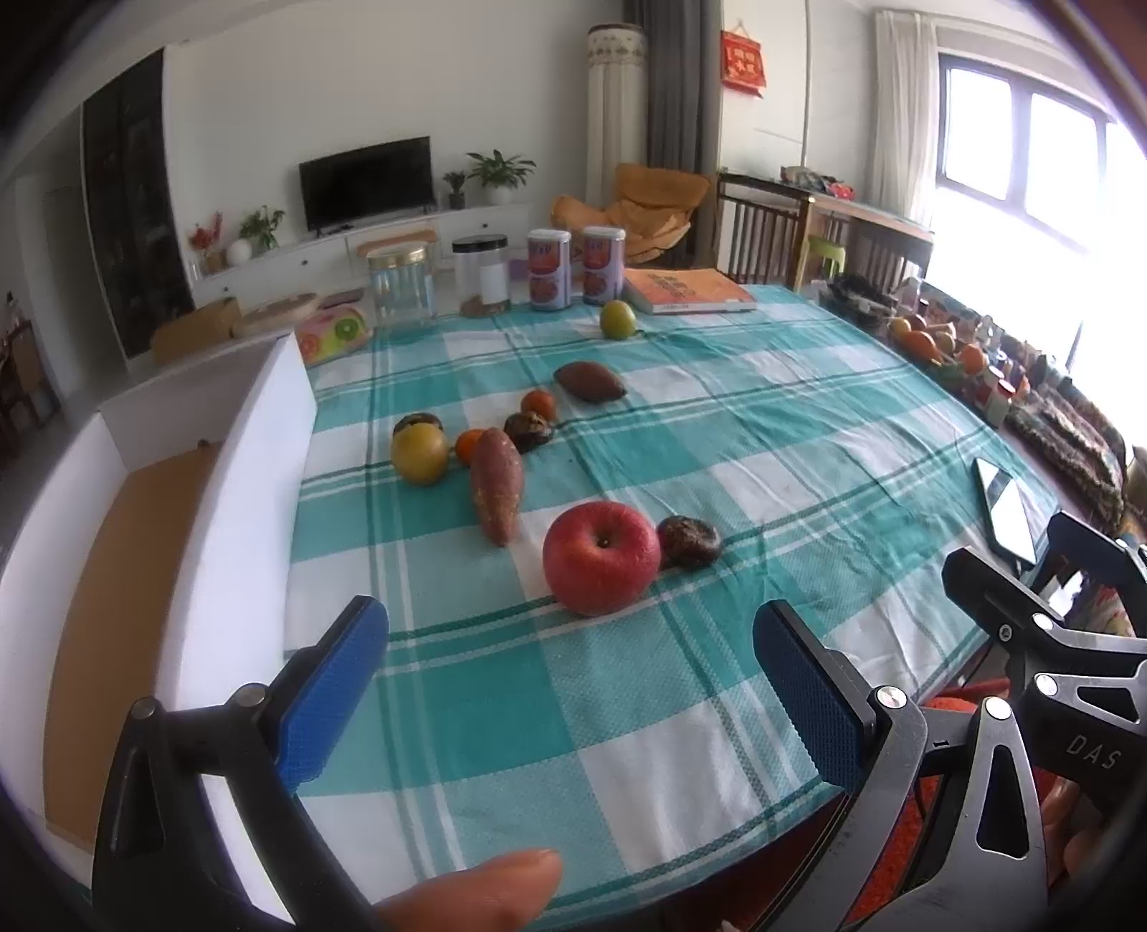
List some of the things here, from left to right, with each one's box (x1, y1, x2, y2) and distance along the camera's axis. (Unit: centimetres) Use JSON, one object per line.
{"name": "green potted plant", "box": [239, 204, 285, 252], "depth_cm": 198.3}
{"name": "black television", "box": [300, 136, 435, 231], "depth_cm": 207.6}
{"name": "clear plastic jar", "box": [366, 242, 436, 331], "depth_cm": 54.4}
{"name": "yellow-green round fruit", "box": [391, 422, 449, 485], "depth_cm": 32.7}
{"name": "green potted plant", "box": [443, 171, 467, 210], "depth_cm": 230.4}
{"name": "clear plastic jar", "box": [452, 234, 510, 317], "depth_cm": 58.5}
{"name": "small orange fruit", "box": [454, 429, 485, 467], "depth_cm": 35.7}
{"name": "green potted plant", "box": [467, 149, 536, 205], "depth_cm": 233.8}
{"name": "sweet potato", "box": [470, 429, 524, 546], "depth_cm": 31.1}
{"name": "small orange fruit", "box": [520, 389, 557, 424], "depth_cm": 39.9}
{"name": "purple canister", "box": [528, 229, 572, 311], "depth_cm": 57.5}
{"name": "red apple", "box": [543, 501, 661, 616], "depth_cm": 23.4}
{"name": "sweet potato", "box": [554, 361, 627, 404], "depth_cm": 42.7}
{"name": "purple canister", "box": [584, 226, 626, 305], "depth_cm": 59.8}
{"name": "yellow-green round fruit", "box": [599, 300, 637, 340], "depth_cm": 54.3}
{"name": "orange book", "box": [624, 268, 758, 314], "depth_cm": 66.4}

